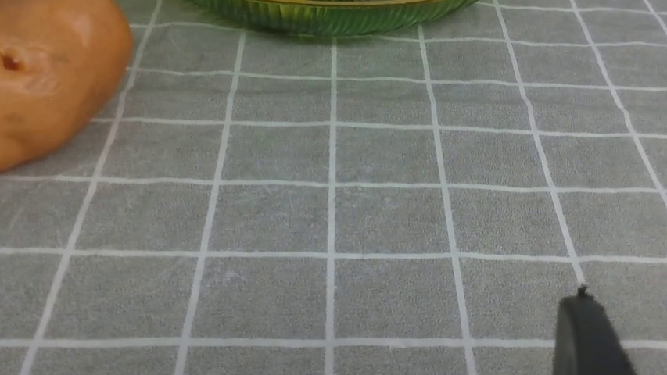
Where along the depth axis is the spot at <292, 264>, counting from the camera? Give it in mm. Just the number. 273
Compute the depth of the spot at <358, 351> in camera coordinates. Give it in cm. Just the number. 24.7
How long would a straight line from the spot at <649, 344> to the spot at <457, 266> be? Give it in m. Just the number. 0.074
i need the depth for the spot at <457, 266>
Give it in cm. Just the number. 27.5
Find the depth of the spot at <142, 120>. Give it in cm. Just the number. 32.8
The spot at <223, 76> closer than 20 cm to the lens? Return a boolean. False
